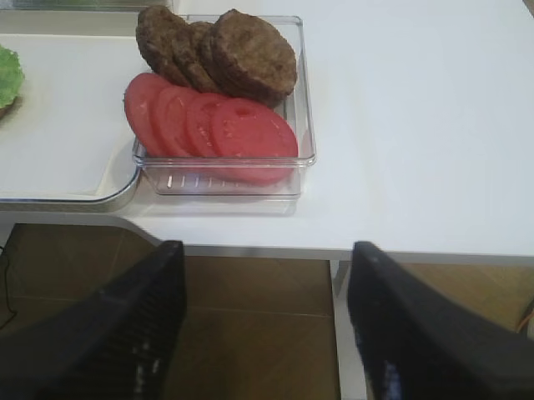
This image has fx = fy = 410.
With col = int(2 * x / width), which index would the lettuce at (12, 75) get, column 0 or column 1?
Answer: column 0
Suppose a camera move to centre the tomato slice at (169, 107) is too large. Which side of centre will the tomato slice at (169, 107) end up on, left or right?
Answer: right
After exchanging the two side halves of this picture, would the right half contain the tomato slice at (169, 107)?
Answer: yes
From the camera's view, which of left or right makes the statement 'the lettuce at (12, 75) lies to the ___ of the red slice at (145, 87)' untrue?
Answer: right
